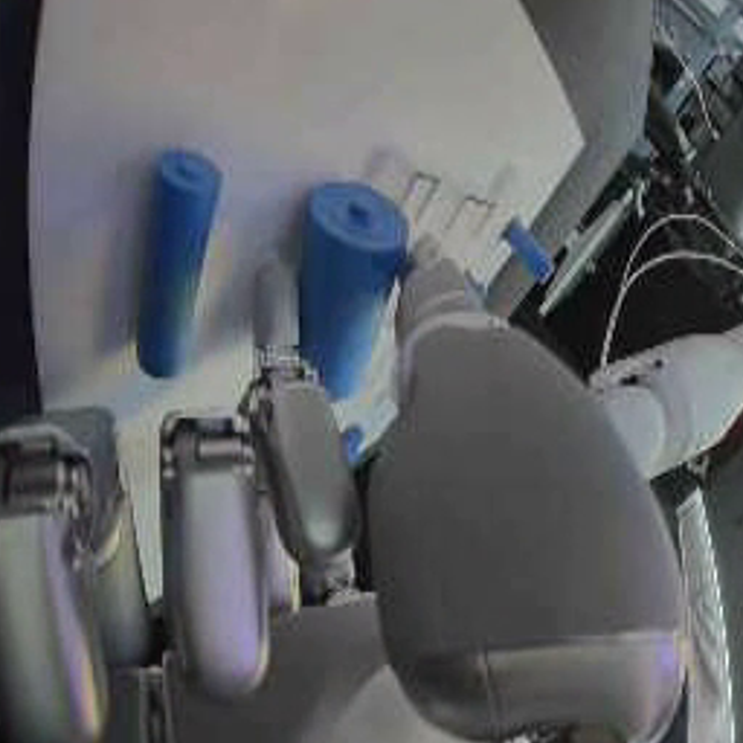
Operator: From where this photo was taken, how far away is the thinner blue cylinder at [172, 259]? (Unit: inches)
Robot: 3.1
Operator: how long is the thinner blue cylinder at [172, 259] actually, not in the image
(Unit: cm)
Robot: 4.7
